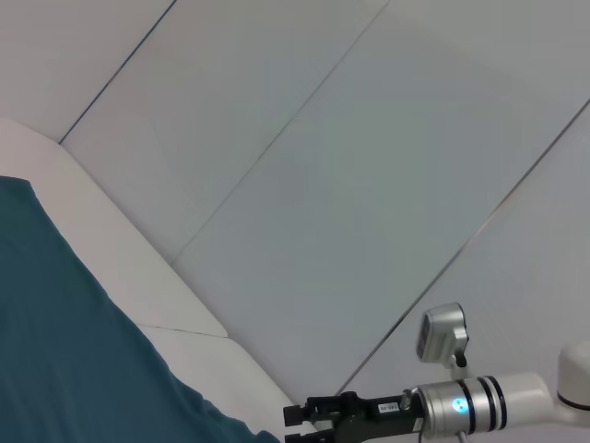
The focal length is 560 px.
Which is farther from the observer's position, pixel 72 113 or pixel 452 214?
pixel 72 113

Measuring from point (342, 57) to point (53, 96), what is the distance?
1.851ft

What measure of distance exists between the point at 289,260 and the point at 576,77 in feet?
1.709

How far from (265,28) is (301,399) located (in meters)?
0.676

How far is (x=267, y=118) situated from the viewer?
1.035 metres

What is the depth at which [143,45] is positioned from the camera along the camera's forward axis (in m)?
1.156

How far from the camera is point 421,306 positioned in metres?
0.846

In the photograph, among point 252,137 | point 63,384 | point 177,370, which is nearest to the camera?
point 63,384

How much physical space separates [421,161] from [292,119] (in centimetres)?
25.1

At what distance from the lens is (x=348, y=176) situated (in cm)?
94.9

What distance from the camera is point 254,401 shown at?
0.770 m

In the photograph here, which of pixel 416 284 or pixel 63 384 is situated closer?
pixel 63 384

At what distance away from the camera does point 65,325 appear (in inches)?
22.10

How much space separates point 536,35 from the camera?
0.873 metres

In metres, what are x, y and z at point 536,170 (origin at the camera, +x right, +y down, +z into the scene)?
(0.363, -0.081, 0.832)

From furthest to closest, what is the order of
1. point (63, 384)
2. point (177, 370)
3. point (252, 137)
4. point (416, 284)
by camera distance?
point (252, 137), point (416, 284), point (177, 370), point (63, 384)

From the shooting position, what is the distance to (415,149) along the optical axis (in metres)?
0.913

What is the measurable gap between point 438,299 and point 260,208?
1.141 feet

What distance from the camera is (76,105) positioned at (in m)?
1.151

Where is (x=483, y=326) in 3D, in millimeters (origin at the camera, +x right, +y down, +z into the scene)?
(277, 144, 808)

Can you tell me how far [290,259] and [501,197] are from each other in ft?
1.141

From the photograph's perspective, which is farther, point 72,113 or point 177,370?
point 72,113

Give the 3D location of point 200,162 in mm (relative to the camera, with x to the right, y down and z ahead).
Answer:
(-169, -120, 1068)
